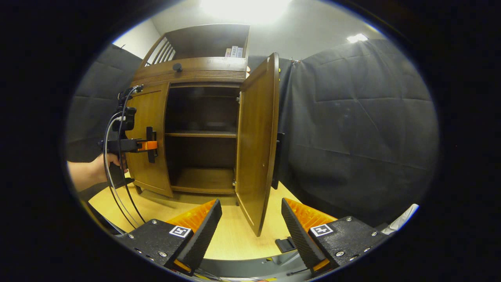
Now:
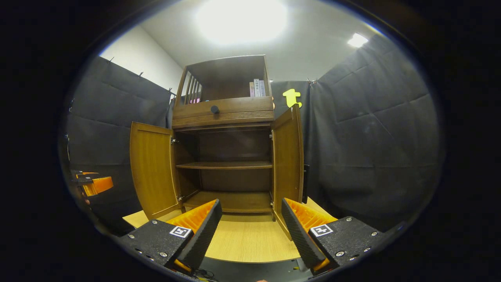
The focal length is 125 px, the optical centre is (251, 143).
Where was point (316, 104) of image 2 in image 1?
[295, 81]
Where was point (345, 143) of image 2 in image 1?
[321, 124]
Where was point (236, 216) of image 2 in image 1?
[195, 197]
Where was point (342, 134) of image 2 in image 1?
[319, 114]
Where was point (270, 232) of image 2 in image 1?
[233, 220]
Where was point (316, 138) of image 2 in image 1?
[289, 116]
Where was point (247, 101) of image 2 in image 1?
[217, 61]
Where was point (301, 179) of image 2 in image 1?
[273, 150]
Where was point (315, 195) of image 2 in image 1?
[283, 176]
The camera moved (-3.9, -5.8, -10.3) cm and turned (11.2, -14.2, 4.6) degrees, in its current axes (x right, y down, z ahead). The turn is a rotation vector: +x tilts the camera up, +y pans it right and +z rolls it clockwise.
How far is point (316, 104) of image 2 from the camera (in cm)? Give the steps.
In image 1: (295, 81)
Lens distortion: too large to triangulate
Depth by eye ~ 116.4 cm
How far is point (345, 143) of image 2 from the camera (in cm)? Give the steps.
In image 1: (321, 124)
Lens distortion: too large to triangulate
Depth by eye ~ 76.9 cm
